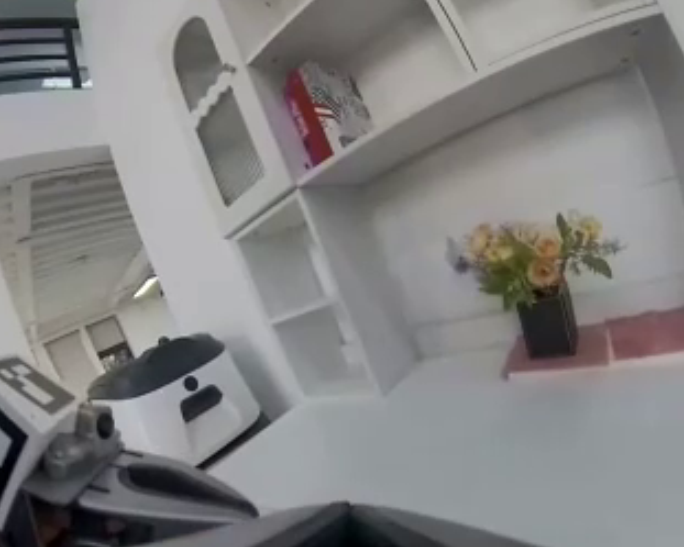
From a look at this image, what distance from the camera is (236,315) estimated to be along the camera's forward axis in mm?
1393

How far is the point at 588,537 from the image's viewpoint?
0.200 meters

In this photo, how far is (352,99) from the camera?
2.649 ft

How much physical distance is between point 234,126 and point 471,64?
1.837ft

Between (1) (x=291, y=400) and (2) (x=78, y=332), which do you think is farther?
(2) (x=78, y=332)

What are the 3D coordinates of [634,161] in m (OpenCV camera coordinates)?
(0.566, -0.252, 0.530)

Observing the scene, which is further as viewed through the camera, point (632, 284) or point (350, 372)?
point (350, 372)

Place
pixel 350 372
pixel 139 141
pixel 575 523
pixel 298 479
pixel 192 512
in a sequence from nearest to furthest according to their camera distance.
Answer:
pixel 192 512 < pixel 575 523 < pixel 298 479 < pixel 350 372 < pixel 139 141

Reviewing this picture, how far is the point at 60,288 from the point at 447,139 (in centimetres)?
506.4

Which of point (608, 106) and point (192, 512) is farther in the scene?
point (608, 106)

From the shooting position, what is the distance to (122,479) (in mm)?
153

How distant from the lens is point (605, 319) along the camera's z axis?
60.0 cm

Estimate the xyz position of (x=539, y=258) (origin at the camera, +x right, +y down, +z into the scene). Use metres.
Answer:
(0.274, -0.030, 0.425)

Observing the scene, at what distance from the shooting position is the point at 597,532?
0.199m

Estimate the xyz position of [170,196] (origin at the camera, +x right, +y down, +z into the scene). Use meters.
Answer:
(-0.787, -0.376, 1.483)

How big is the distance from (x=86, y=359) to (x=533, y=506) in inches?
279.54

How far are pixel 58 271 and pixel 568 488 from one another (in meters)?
4.684

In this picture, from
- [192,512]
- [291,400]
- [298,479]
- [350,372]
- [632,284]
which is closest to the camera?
[192,512]

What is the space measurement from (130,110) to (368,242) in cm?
155.1

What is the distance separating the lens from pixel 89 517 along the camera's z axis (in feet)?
0.397

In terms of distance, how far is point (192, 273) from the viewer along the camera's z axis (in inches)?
60.29

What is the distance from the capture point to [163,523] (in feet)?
0.421

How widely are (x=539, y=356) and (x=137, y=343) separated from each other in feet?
24.481
